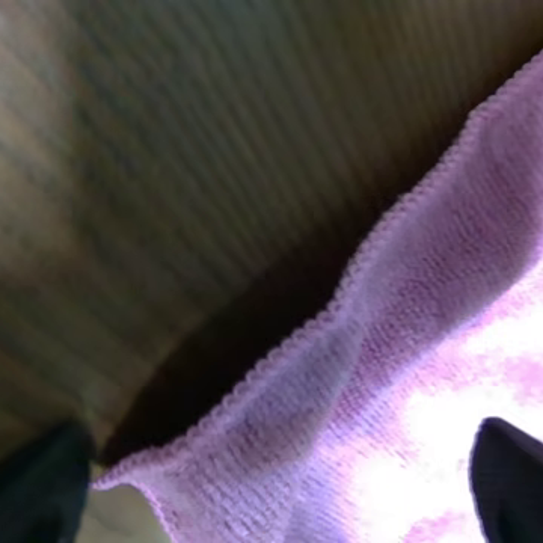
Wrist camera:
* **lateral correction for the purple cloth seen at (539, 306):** right
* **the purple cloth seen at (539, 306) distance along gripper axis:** 6.1 centimetres
